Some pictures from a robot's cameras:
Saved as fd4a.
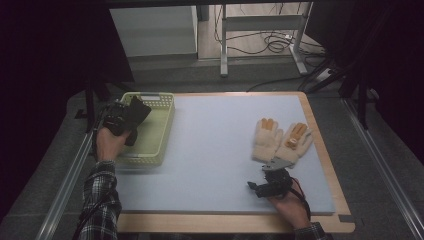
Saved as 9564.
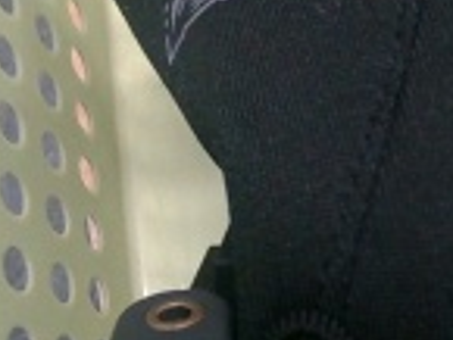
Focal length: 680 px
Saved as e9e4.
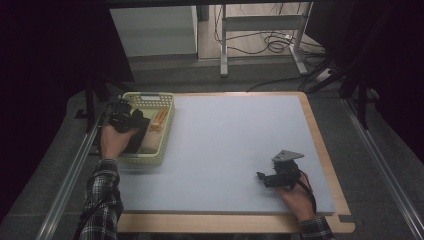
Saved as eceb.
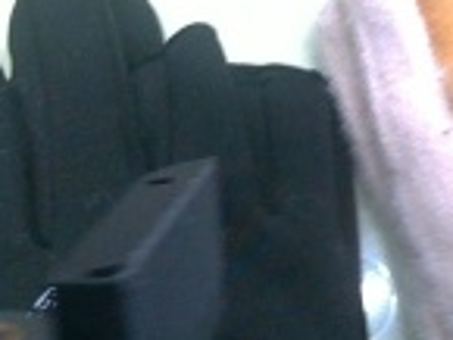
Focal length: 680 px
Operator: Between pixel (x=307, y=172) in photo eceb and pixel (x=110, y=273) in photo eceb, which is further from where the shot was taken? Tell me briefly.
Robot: Pixel (x=307, y=172) in photo eceb is further.
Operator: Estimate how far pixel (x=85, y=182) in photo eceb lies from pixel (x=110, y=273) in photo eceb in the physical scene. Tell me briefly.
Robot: roughly 0.092 metres
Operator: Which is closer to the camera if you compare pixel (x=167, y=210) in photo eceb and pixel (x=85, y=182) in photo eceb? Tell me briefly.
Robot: Pixel (x=167, y=210) in photo eceb sits closer.
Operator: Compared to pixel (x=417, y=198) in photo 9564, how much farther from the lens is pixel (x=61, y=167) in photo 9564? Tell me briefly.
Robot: Pixel (x=61, y=167) in photo 9564 is farther by 0.095 metres.
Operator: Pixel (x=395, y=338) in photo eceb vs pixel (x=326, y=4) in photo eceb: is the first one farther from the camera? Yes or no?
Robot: No.
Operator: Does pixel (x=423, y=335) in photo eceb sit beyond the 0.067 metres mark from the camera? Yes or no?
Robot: Yes.
